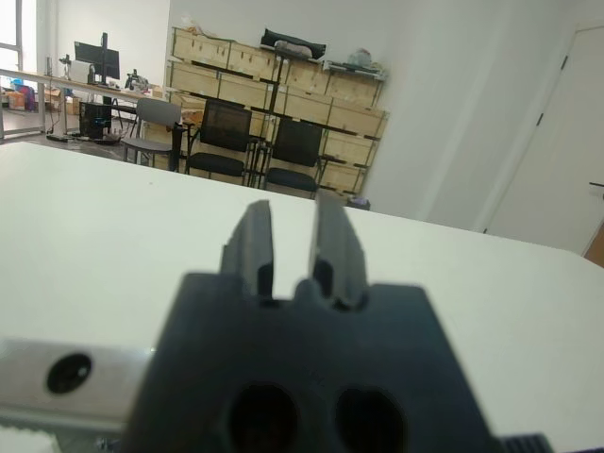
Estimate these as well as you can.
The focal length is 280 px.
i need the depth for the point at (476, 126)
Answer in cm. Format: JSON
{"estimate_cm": 239.9}
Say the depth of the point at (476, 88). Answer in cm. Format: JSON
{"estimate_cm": 233.0}
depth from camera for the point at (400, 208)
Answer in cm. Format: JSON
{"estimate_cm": 271.7}
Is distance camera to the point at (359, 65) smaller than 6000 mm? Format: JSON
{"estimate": true}
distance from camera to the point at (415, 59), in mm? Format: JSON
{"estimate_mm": 2324}
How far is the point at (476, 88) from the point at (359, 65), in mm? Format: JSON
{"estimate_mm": 1010}
